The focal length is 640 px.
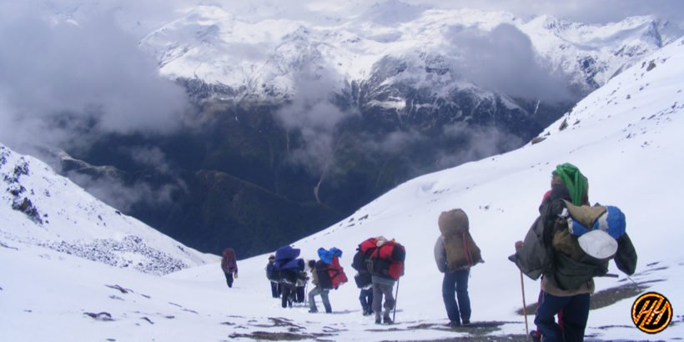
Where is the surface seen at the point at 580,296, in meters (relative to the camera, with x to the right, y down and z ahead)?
(2.82, 1.49, 7.57)

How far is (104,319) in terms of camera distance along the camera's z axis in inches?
416

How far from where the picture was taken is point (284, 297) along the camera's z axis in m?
20.0

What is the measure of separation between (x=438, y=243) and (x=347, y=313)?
6714 mm

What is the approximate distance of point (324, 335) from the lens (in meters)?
11.8

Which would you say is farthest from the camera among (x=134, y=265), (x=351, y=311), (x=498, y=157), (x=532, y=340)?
(x=134, y=265)

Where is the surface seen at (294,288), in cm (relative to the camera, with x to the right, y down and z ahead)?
(-152, 377, 2053)

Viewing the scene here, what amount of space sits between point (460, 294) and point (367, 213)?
45.7 m

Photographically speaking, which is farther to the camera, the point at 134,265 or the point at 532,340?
the point at 134,265

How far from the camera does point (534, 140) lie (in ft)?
215

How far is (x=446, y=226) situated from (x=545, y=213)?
5.40 metres

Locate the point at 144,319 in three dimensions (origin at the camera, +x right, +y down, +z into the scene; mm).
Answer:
(-3432, 2591, 11102)

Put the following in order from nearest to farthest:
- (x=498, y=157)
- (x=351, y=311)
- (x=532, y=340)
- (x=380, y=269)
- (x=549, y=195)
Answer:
1. (x=549, y=195)
2. (x=532, y=340)
3. (x=380, y=269)
4. (x=351, y=311)
5. (x=498, y=157)

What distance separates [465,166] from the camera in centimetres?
6134

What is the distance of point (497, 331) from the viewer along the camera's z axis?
36.6ft

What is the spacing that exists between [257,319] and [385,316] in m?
2.97

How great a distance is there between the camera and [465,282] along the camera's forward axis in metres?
12.7

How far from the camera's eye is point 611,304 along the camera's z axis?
12180mm

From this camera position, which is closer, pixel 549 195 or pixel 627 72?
pixel 549 195

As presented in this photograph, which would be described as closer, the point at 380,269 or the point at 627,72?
the point at 380,269

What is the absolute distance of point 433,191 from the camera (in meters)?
54.9

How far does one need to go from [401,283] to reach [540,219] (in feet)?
58.6

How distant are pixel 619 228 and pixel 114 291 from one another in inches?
403
